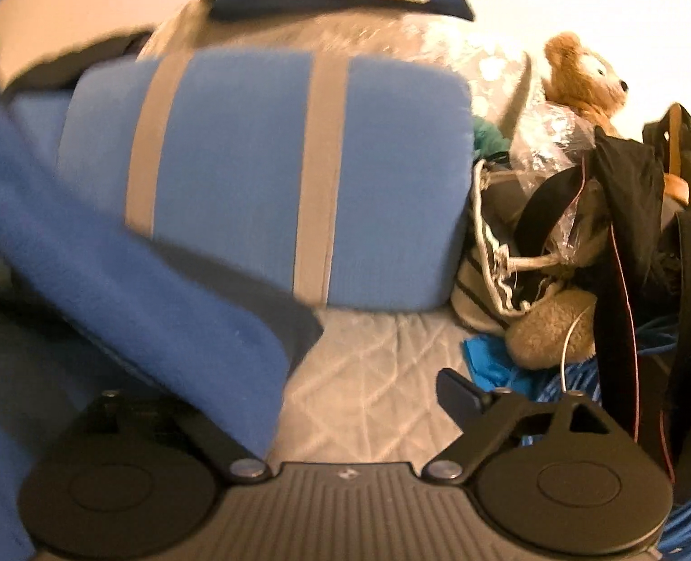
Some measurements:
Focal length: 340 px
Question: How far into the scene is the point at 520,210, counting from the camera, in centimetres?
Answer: 36.6 cm

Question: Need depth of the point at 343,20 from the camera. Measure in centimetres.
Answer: 40.6 cm

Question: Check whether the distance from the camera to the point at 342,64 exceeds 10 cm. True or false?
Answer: true

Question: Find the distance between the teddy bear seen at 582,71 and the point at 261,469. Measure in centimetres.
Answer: 79.6 cm

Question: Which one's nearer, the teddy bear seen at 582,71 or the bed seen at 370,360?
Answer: the bed

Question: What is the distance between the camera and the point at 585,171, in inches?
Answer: 12.4 in

